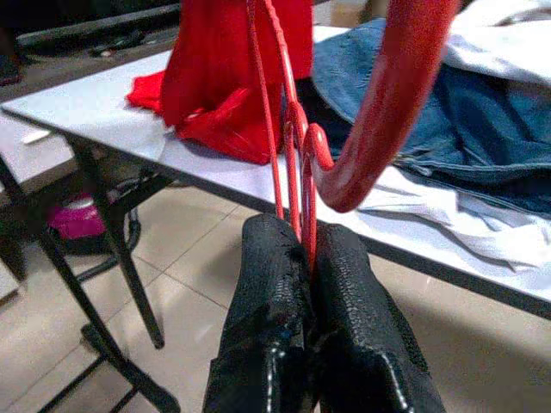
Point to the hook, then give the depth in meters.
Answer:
[379, 111], 0.047 meters

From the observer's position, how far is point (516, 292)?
0.22 meters

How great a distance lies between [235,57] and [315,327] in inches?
10.27

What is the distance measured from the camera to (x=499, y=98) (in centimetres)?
27.5

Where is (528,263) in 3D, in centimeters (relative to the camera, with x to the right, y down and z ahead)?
(16.7, 3.9, 22.6)

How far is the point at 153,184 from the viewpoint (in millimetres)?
738

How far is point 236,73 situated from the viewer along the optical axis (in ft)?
0.94

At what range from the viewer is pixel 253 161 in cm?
35.1

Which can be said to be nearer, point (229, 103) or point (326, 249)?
point (326, 249)

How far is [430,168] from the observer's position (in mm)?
262

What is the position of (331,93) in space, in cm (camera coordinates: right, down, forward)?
(5.5, -10.9, 33.9)

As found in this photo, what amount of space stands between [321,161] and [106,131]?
44.7 centimetres

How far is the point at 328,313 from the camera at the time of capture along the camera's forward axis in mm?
62

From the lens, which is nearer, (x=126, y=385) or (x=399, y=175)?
(x=399, y=175)

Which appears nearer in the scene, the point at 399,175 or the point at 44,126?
the point at 399,175

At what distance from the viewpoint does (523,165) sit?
0.22 m

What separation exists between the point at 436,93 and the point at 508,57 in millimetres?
72

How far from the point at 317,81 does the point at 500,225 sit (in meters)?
0.20
